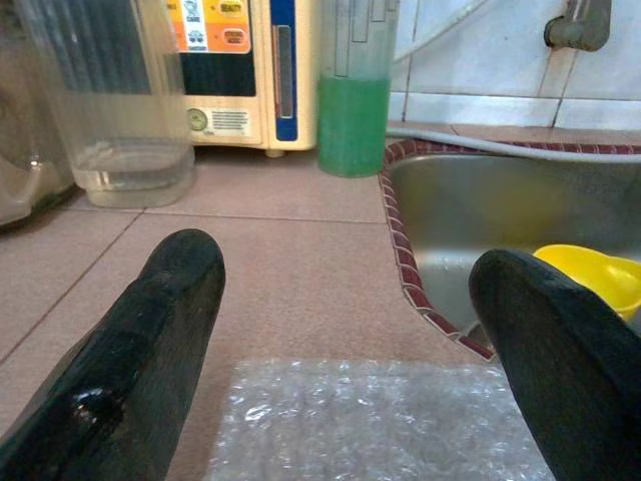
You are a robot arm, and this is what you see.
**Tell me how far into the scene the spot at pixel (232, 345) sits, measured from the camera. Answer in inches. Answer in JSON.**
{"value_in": 7.3}

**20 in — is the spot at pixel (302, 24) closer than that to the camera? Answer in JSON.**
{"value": true}

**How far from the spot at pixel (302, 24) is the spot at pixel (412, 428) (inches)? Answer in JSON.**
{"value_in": 11.0}

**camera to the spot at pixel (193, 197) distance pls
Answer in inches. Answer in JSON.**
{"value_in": 12.4}

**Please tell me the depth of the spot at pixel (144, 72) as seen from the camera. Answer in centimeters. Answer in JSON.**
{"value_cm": 27.2}

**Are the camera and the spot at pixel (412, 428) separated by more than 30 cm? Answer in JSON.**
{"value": false}

